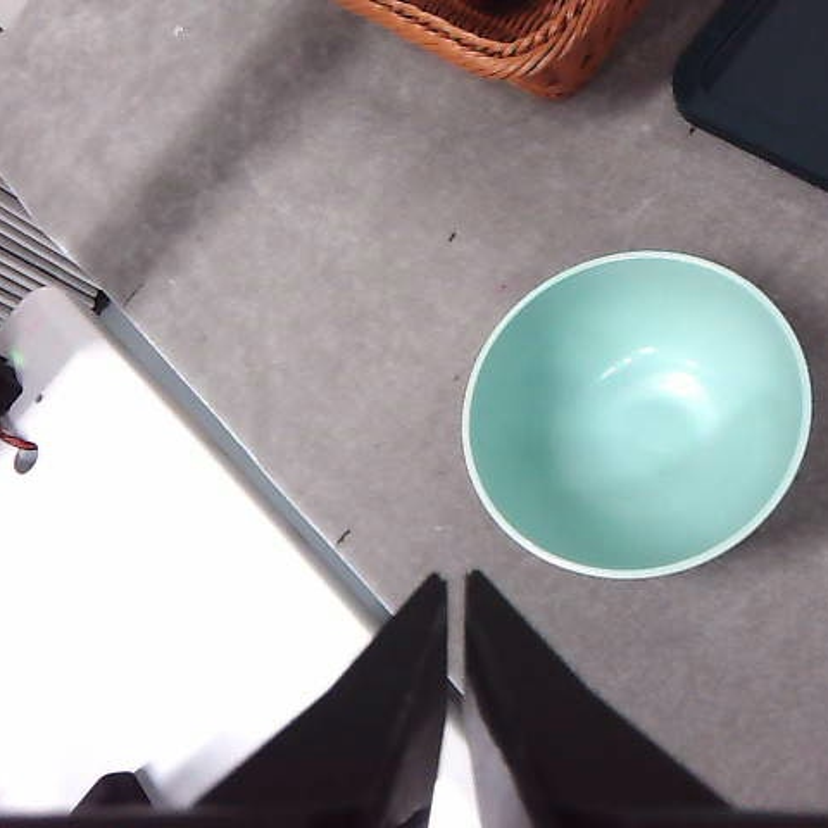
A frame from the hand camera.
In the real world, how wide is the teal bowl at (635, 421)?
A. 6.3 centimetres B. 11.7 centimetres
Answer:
B
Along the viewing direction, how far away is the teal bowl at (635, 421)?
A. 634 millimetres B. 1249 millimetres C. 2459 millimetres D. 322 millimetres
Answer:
D
